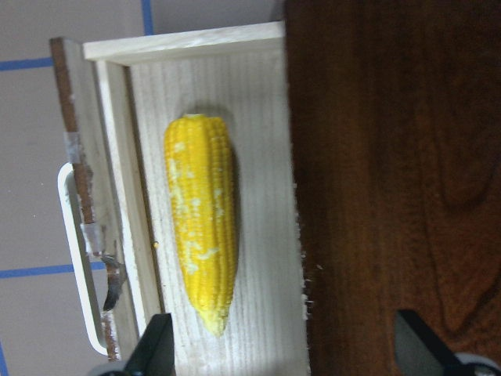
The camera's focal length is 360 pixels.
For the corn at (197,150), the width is 4.6 centimetres.
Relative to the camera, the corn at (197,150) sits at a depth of 26.1 centimetres.
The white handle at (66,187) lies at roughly 27.9 centimetres from the camera.
